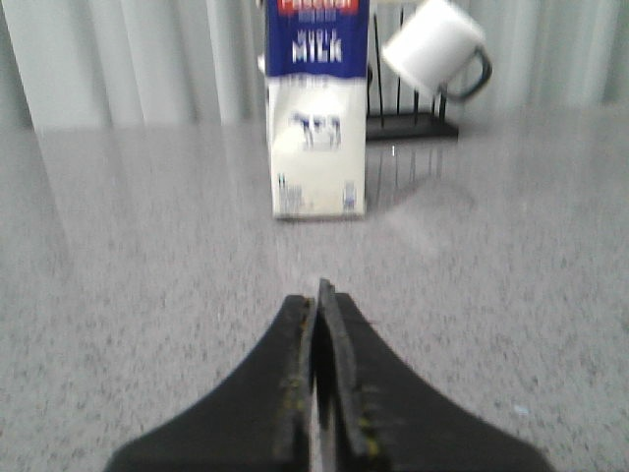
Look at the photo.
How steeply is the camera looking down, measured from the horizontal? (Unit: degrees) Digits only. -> 26
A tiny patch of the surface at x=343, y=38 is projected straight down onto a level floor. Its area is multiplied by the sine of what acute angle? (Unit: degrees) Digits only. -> 4
